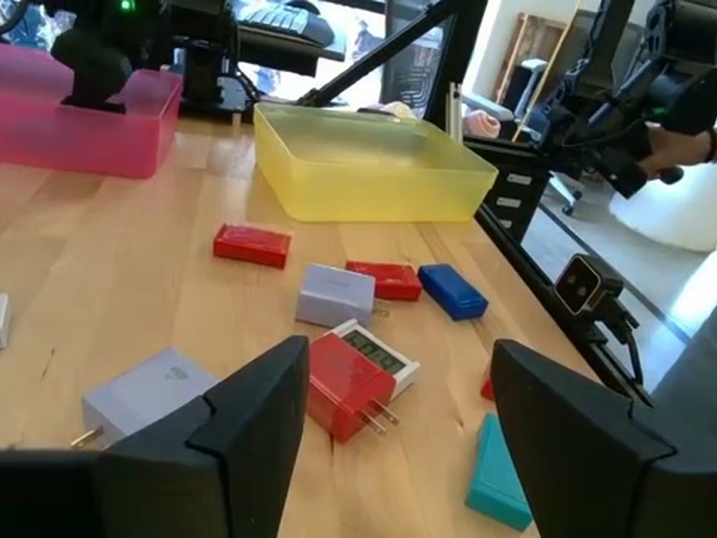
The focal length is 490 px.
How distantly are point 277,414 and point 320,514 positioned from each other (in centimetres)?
19.2

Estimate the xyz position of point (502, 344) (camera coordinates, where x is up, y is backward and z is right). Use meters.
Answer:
(-0.016, -0.102, 0.030)

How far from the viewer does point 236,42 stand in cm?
72.1

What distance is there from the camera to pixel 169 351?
0.276 metres

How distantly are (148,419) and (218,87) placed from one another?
0.593 m

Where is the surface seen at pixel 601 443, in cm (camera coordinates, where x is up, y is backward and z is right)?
(-2.4, -6.5, 3.3)

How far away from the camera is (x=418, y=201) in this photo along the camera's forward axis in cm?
54.3

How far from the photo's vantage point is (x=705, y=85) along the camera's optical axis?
0.478 meters

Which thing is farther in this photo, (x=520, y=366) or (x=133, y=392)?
(x=133, y=392)

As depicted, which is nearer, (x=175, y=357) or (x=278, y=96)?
(x=175, y=357)

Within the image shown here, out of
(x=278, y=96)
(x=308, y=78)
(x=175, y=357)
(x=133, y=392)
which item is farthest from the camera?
(x=308, y=78)

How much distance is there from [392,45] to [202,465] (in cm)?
76.6

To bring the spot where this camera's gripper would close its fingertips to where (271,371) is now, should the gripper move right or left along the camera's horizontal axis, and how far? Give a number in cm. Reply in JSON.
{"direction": "left", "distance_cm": 2.4}

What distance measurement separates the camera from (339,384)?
28.4 centimetres

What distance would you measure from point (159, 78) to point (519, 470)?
2.094 ft

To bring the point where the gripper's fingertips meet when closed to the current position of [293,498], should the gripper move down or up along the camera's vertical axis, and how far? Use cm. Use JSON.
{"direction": "down", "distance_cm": 9.8}

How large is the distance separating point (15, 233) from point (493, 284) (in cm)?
42.1

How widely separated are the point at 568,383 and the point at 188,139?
24.59 inches

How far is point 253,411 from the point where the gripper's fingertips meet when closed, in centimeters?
4.7

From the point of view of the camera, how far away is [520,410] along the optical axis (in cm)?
9.0

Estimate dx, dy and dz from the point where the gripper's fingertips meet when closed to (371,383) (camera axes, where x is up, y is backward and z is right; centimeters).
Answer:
(-4.9, -18.2, -0.2)

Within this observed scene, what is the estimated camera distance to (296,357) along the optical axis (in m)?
0.092

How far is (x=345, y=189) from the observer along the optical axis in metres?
0.494

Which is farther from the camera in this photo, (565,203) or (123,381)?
(565,203)

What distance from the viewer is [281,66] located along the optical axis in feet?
3.433

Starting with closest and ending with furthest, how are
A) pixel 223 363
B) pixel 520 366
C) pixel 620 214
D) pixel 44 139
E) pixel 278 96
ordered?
pixel 520 366, pixel 223 363, pixel 44 139, pixel 278 96, pixel 620 214

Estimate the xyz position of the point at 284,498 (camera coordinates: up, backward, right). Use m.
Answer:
(-0.042, -0.087, -0.014)
